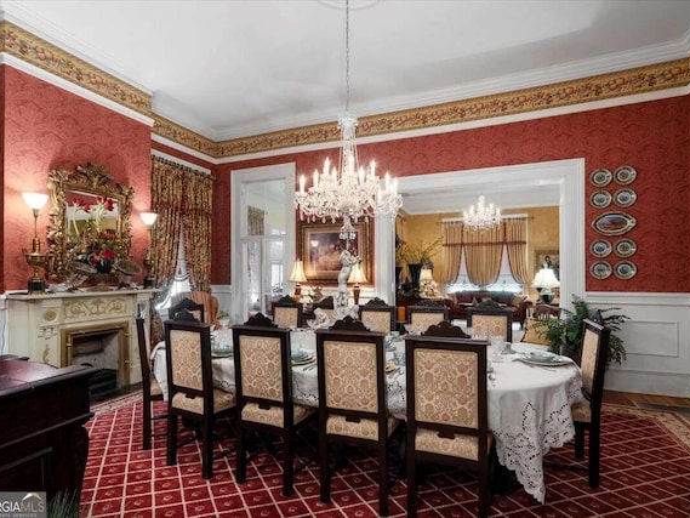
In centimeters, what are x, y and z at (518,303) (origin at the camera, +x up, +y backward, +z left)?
(-103, -877, -399)

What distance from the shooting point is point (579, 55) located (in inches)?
163

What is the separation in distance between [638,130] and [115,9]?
212 inches

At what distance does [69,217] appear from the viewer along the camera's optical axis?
13.7 ft

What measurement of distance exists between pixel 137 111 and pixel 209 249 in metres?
2.29

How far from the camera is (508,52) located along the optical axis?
13.4ft

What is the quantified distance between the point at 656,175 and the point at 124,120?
6155mm

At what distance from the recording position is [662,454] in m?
2.77

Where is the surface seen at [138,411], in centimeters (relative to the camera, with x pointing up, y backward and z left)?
(-148, -381, 199)

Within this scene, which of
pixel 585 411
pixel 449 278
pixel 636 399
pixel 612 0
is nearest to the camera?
pixel 585 411

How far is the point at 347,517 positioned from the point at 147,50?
465 centimetres

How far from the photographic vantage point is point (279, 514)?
2.18 meters

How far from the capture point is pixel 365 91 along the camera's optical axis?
5.03m

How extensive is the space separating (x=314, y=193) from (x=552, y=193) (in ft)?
26.6

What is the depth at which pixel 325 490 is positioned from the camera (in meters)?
2.28

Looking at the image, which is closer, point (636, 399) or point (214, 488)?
point (214, 488)

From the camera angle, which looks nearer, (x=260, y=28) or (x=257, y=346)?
(x=257, y=346)

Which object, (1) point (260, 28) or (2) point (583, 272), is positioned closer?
(1) point (260, 28)

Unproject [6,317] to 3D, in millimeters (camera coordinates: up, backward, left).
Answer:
(-535, -3656, 3106)

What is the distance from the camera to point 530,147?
466 cm

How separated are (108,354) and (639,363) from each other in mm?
6051

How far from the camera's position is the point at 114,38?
3.96 m

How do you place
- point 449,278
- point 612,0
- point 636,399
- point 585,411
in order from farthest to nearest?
point 449,278
point 636,399
point 612,0
point 585,411
